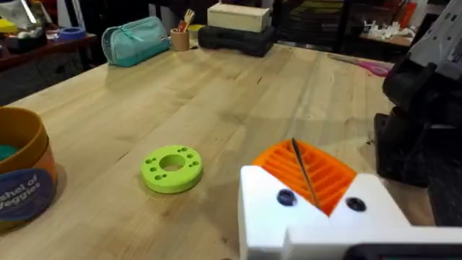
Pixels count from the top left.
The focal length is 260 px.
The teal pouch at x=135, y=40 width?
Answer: ~11.4 centimeters
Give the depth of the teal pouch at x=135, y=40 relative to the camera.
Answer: ~73.0 centimeters
